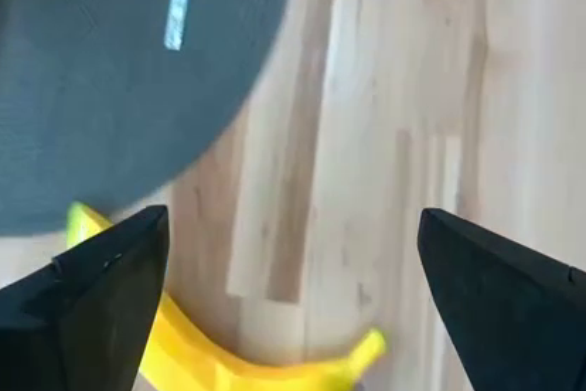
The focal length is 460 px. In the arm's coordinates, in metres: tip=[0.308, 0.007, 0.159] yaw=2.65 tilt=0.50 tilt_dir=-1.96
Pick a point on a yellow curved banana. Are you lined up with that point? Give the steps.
Yellow curved banana: pixel (230, 366)
Going straight down, the gripper lands at: (296, 224)
Error right in the picture ≈ -0.037 m
Error up in the picture ≈ -0.075 m
Picture right, in the arm's axes = (cos(yaw), sin(yaw)) = (cos(2.65), sin(2.65)) = (-0.882, 0.472)
Picture up, in the arm's axes = (-sin(yaw), cos(yaw)) = (-0.472, -0.882)
Move = error right × picture right + error up × picture up = -0.037 × (-0.882, 0.472) + (-0.075) × (-0.472, -0.882) = (0.068, 0.049) m
New position = tip + move = (0.308, 0.007) + (0.068, 0.049) = (0.376, 0.056) m
Length of the move = √(0.068² + 0.049²) = 0.084 m
Lined up (within 0.02 m)? 0.084 ≥ 0.02, so no
